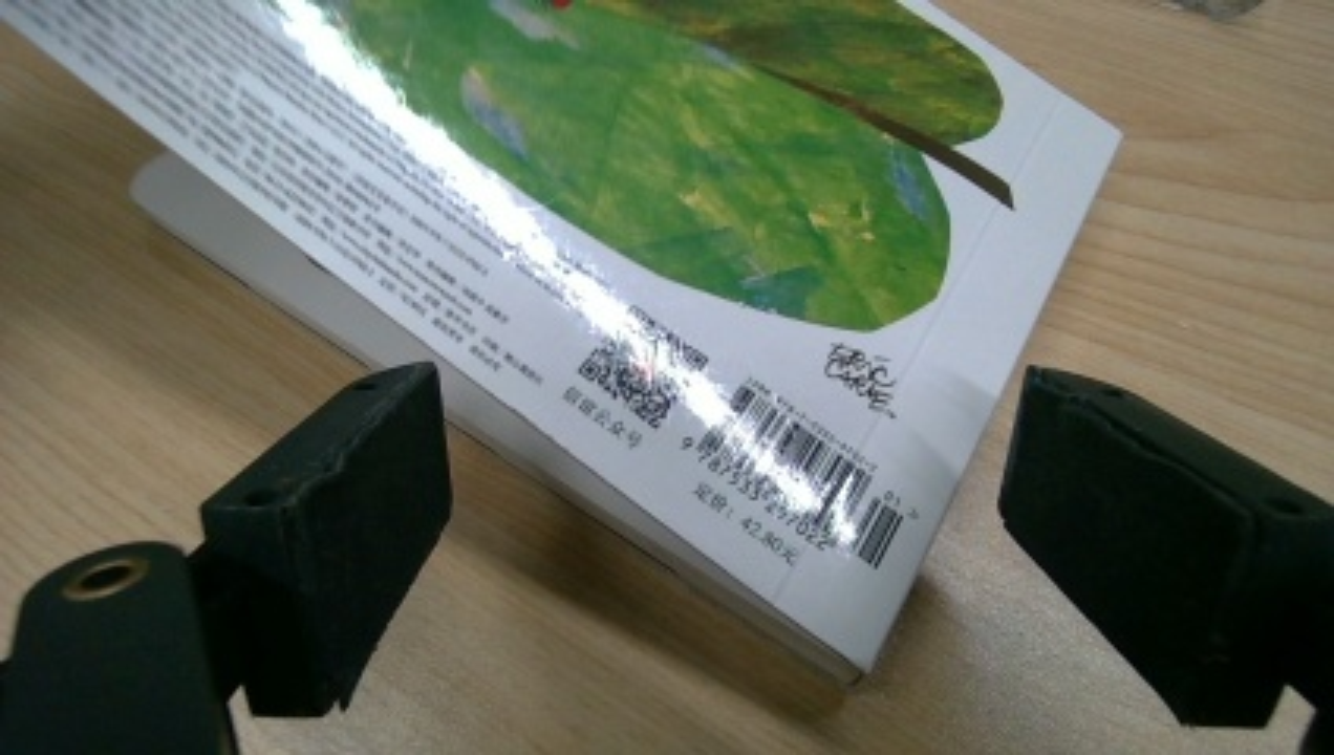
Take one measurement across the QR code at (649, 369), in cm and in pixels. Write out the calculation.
Physical size ≈ 1.4 cm
Opposite edges: (608, 339), (679, 392)
Size in pixels = sqrt((679 - 608)^2 + (392 - 339)^2) = 89 px
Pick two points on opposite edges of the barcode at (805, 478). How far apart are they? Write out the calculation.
Physical size ≈ 3.1 cm
Opposite edges: (724, 423), (893, 538)
Size in pixels = sqrt((893 - 724)^2 + (538 - 423)^2) = 204 px
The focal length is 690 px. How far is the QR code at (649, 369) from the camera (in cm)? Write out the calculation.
Depth = focal length * physical size / size in pixels = 690 * 1.4 / 89 = 10.9 cm
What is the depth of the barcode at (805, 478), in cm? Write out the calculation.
Depth = focal length * physical size / size in pixels = 690 * 3.1 / 204 = 10.5 cm
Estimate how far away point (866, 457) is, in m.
0.108
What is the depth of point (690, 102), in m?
0.124
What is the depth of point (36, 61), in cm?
18.8
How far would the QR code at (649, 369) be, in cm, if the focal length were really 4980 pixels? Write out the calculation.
Depth = focal length * physical size / size in pixels = 4980 * 1.4 / 89 = 78.3 cm
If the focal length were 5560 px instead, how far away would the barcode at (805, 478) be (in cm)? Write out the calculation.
Depth = focal length * physical size / size in pixels = 5560 * 3.1 / 204 = 84.5 cm
